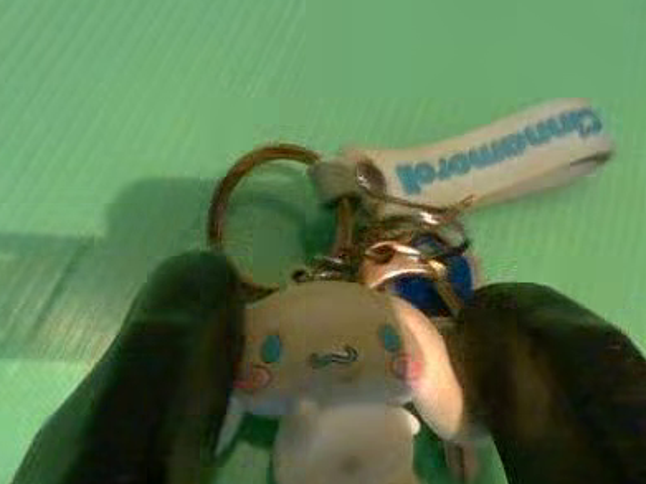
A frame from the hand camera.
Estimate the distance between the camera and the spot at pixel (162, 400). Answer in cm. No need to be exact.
7
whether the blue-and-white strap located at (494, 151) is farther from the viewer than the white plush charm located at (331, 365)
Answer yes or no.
yes
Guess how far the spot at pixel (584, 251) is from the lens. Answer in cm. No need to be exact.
13
